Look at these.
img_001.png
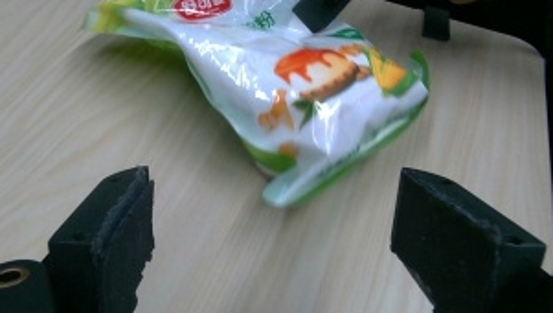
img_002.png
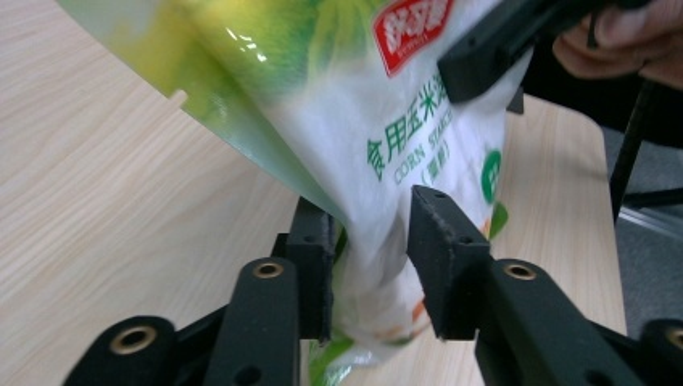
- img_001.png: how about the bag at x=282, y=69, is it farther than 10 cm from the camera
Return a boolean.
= True
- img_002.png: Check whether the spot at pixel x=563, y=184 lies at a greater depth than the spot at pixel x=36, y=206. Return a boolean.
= True
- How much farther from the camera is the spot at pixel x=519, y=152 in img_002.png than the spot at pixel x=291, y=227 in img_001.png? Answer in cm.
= 7.3
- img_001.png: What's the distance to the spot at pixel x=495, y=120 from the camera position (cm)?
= 27.4
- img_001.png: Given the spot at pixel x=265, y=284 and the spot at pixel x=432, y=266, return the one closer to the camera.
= spot at pixel x=432, y=266
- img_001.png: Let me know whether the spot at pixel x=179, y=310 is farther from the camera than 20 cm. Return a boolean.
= False
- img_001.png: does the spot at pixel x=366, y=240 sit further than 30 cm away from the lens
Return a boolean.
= False
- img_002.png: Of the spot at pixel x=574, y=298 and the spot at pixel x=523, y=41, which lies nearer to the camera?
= spot at pixel x=523, y=41
